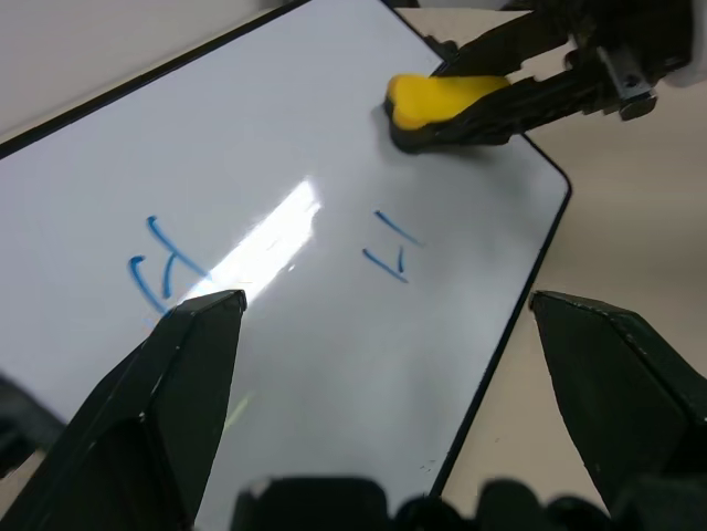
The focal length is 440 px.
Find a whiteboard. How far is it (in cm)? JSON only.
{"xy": [249, 172], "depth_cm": 18.4}
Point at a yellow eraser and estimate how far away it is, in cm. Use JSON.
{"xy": [423, 100], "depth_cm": 21.4}
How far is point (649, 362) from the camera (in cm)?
6.6
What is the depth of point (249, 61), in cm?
20.8
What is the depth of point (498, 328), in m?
0.212
